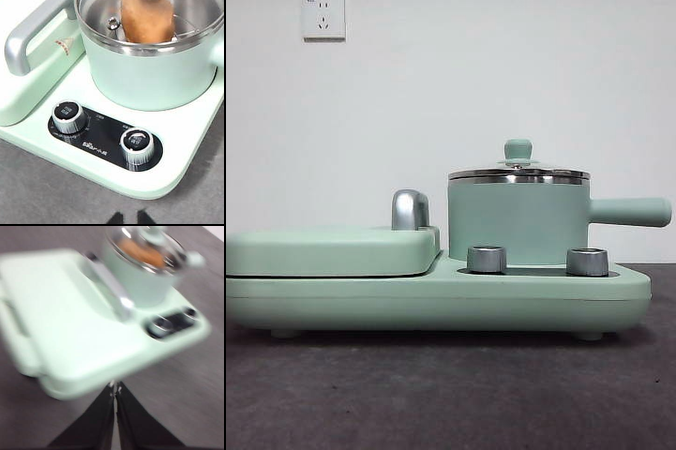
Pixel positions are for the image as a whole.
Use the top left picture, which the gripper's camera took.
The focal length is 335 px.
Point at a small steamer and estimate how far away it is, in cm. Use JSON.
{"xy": [153, 70], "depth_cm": 32.4}
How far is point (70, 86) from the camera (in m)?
0.406
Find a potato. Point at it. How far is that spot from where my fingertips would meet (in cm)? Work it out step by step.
Where the fingertips would meet: at (131, 223), depth ≈ 12.3 cm
Potato: at (147, 18), depth ≈ 33.7 cm
Forward = object depth - fingertip depth = 33.7 - 12.3 = 21.4 cm
Right of the fingertips ≈ 1.7 cm
Down from the fingertips ≈ -15.5 cm
Distance = √(forward² + right² + down²) = √(21.4² + 1.7² + (-15.5)²) = 26.5 cm
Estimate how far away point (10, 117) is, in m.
0.367
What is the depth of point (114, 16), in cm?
38.5
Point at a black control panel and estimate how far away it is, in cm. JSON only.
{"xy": [107, 137], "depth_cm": 35.6}
